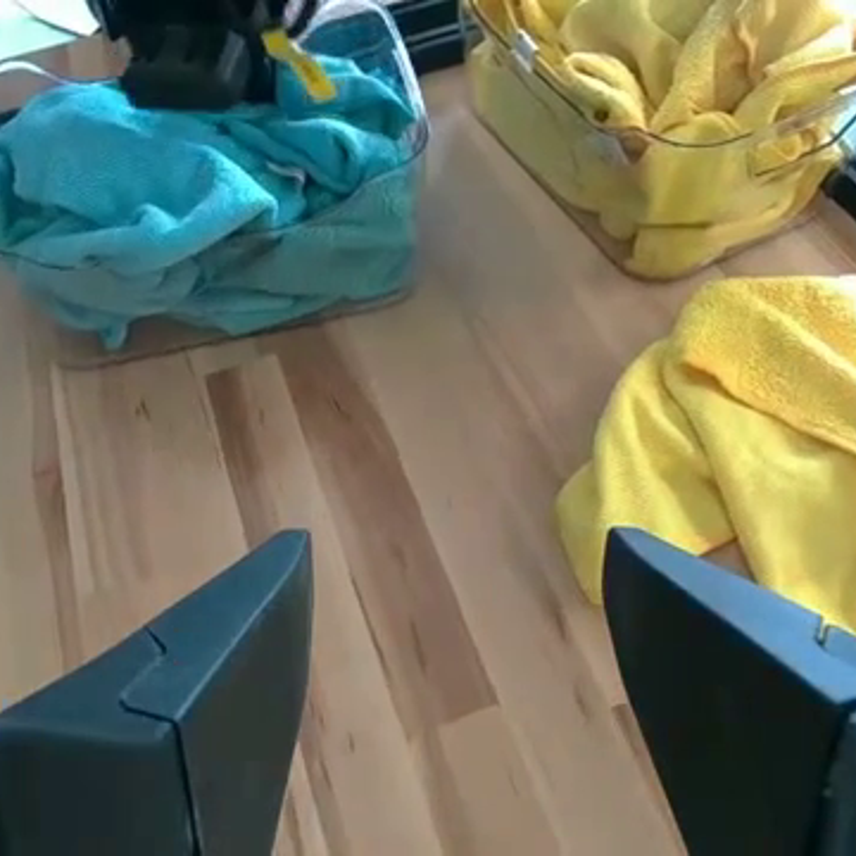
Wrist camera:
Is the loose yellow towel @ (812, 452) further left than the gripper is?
no
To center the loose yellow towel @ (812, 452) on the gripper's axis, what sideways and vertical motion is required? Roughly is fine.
Shift 19 centimetres to the right and 8 centimetres down.
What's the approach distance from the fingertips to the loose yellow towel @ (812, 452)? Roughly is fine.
It's 24 centimetres.
